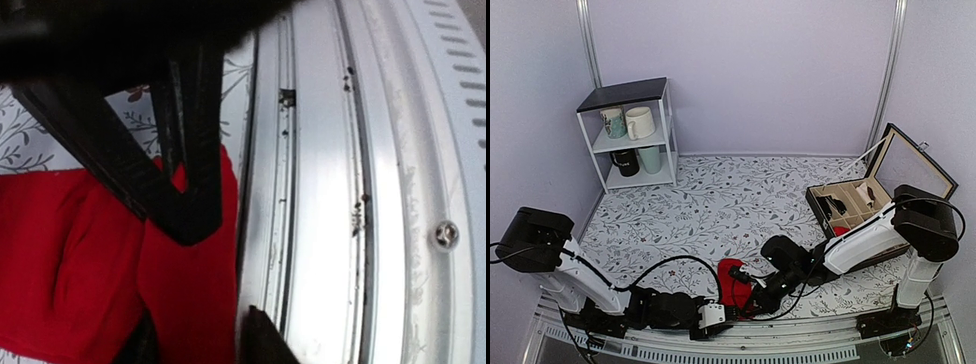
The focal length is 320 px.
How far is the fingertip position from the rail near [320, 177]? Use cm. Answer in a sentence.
The rail near [320, 177] lies roughly 6.7 cm from the fingertips.
